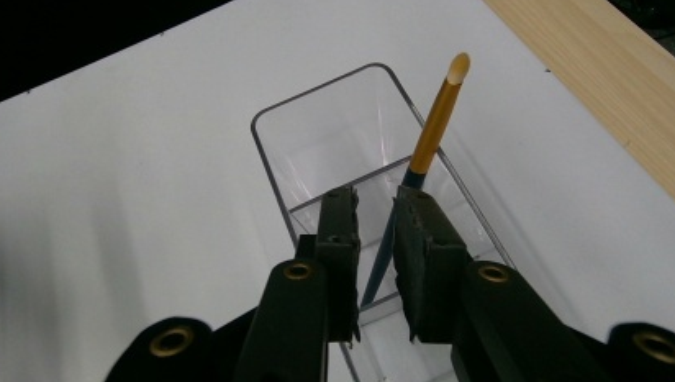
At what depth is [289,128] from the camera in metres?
0.156

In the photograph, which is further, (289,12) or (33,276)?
(289,12)

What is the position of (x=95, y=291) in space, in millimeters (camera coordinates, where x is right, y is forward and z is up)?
(-163, 239, -67)

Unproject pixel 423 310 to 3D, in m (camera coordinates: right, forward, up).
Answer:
(0.018, 0.076, -0.025)

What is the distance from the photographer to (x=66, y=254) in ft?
0.827

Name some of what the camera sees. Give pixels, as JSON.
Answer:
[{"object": "clear plastic divided organizer box", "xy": [320, 131]}]

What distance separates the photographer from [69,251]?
25.2 cm

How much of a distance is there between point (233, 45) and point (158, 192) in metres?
0.140

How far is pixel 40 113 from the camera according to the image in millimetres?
301

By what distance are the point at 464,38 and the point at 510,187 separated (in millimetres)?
127

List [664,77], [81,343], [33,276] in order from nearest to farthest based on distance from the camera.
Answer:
[81,343] → [33,276] → [664,77]

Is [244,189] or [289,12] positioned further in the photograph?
[289,12]

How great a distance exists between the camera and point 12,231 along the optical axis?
264mm

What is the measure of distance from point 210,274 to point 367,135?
5.43 inches

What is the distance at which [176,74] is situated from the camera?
0.300 meters

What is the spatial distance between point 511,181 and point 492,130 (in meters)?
0.039

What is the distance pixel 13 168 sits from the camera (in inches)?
11.19

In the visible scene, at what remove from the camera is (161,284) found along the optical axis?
234 millimetres
